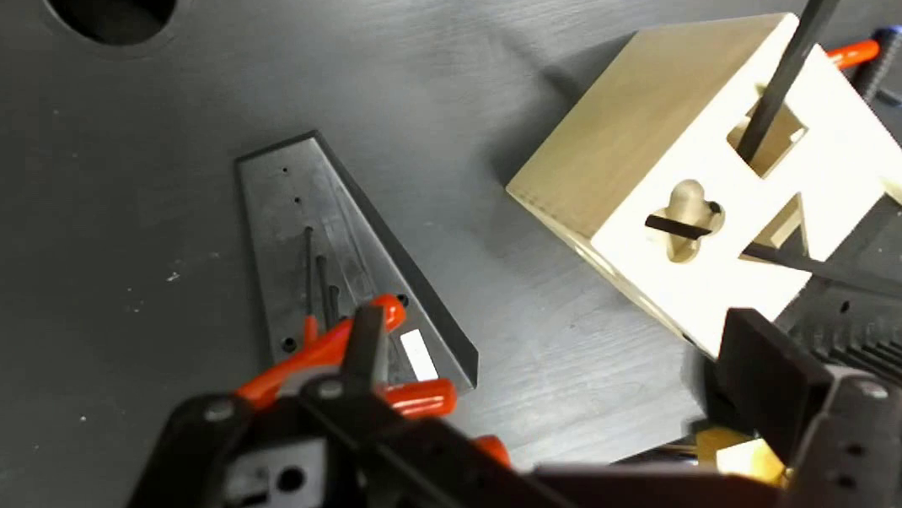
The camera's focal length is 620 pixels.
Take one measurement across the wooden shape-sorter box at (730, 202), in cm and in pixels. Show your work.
True size ≈ 18.0 cm
Opposite edges: (615, 59), (800, 288)
Size in pixels = √((800 - 615)² + (288 - 59)²) = 294 px
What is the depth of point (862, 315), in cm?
46.6
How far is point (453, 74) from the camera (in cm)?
39.7
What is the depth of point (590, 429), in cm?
50.7
